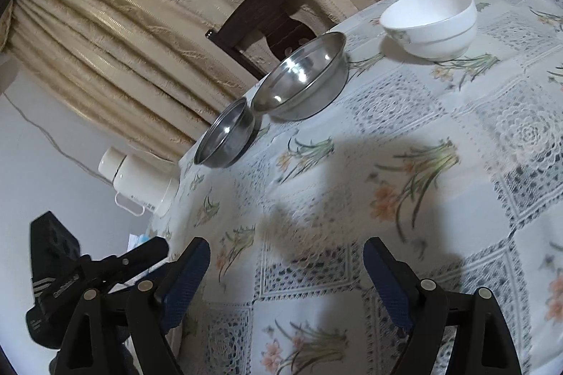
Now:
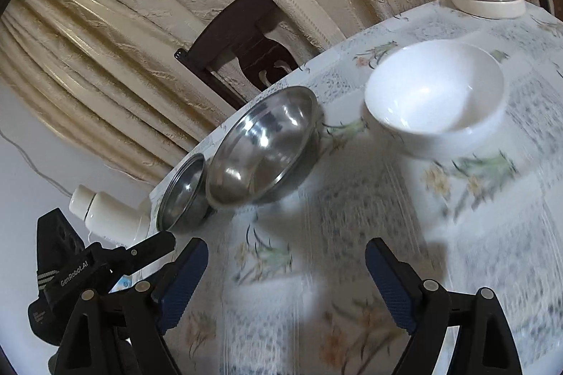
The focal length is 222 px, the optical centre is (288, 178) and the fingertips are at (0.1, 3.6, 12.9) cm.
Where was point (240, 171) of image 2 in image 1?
[282, 97]
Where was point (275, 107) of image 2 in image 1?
[310, 51]
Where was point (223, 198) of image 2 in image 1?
[269, 108]
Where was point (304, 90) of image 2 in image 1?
[334, 34]
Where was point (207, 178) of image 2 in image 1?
[252, 105]
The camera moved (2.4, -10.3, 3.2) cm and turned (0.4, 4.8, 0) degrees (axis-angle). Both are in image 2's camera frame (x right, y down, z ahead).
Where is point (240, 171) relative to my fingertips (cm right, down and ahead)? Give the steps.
In image 1: (282, 97)
Lens distortion: small
Corrected for the turn = (282, 97) rotated by (-0.4, -4.8, 0) degrees = (263, 98)
Disparity in y = 98 - 171 = -73 px
Pixels from centre = 98 - 178 = -80 px
Depth = (focal length * move down - pixels from centre * move ahead) / disparity = (222 * (-10.3) - (-80) * 3.2) / (-73) = (-2286.6 - (-256)) / (-73) = -2030.6 / (-73) = 27.8 cm
Right of the camera ≈ -6.1 cm
Down from the camera ≈ -1.0 cm
Offset = (right, down, depth) - fingertips = (-6.1, -1.0, 27.8) - (0.1, 3.6, 12.9) = (-6.2, -4.6, 14.9) cm
Would closing now pinch that exact spot? no
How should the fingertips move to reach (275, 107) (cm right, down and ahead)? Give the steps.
In image 1: (310, 51)
Lens distortion: too large to triangulate
Depth by eye ≈ 25.8 cm
Right of the camera ≈ -1.6 cm
Down from the camera ≈ -8.6 cm
Offset = (right, down, depth) - fingertips = (-1.6, -8.6, 25.8) - (0.1, 3.6, 12.9) = (-1.7, -12.2, 12.9) cm
Would closing now pinch that exact spot? no
